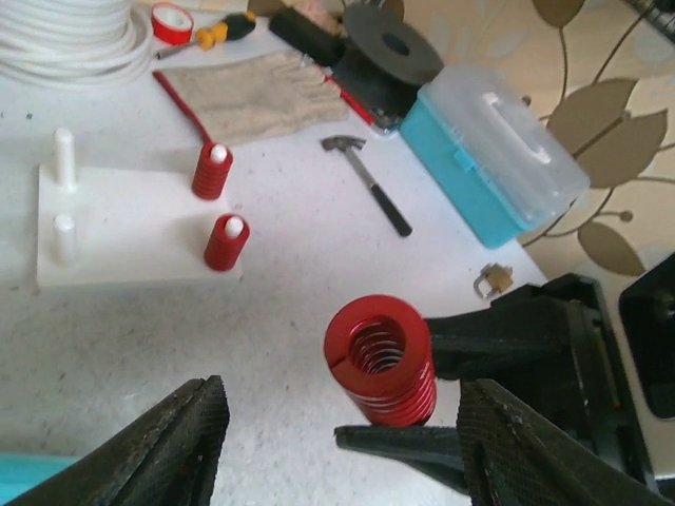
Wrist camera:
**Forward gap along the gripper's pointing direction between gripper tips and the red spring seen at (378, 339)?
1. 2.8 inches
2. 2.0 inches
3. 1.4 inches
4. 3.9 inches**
3.

